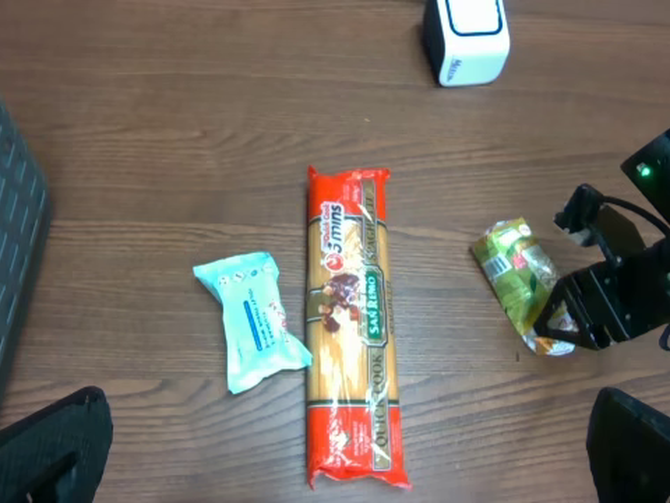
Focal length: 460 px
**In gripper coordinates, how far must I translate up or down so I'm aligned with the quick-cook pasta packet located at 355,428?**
232 millimeters down

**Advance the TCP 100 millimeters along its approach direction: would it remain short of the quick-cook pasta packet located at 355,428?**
yes

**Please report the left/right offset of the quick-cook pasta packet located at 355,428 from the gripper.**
12 millimeters right

